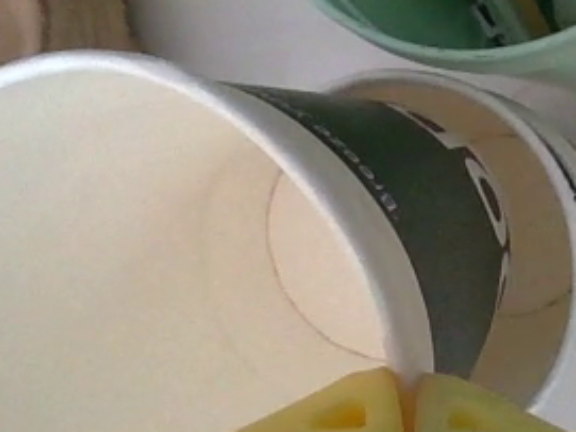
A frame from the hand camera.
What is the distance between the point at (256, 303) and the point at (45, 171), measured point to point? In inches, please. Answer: Approximately 2.5 in.
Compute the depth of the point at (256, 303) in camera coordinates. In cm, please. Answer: The camera is 18.8 cm from the point at (256, 303).
